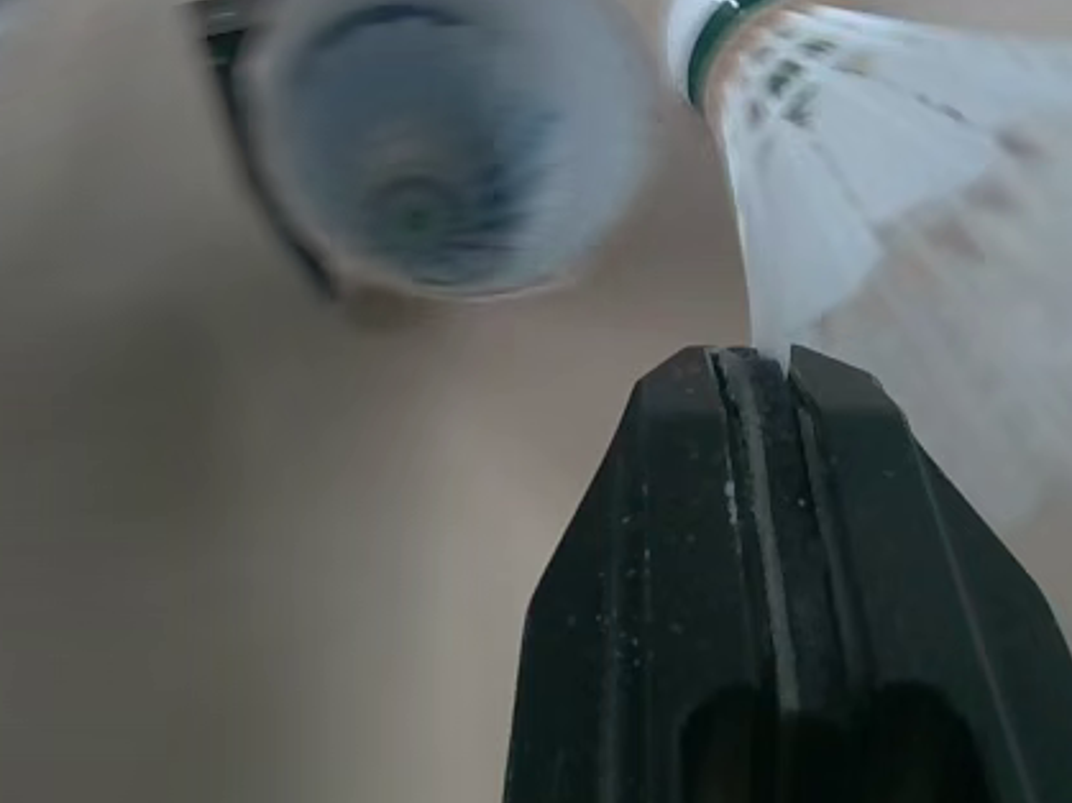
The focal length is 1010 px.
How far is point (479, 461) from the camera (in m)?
0.25
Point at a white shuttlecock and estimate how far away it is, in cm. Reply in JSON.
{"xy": [456, 19], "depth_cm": 20.5}
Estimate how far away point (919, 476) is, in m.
0.07
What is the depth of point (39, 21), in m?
0.47
